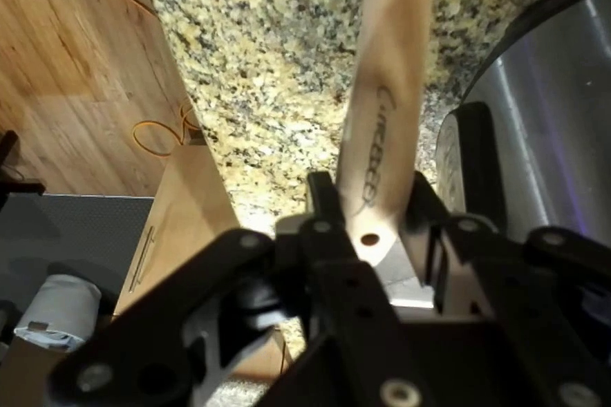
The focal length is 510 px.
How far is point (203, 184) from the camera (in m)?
1.62
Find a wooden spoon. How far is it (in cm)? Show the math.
Location: (392, 48)
Endpoints: (353, 81), (423, 89)
Size in pixels = sqrt((423 - 353)**2 + (89 - 81)**2) = 70 px
Real size ~ 2.0 cm
Distance = focal length * real size / size in pixels = 510 * 2.0 / 70 = 14.6 cm
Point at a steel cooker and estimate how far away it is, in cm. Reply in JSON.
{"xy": [599, 110], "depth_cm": 21.4}
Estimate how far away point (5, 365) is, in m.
3.29
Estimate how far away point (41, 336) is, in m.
3.04
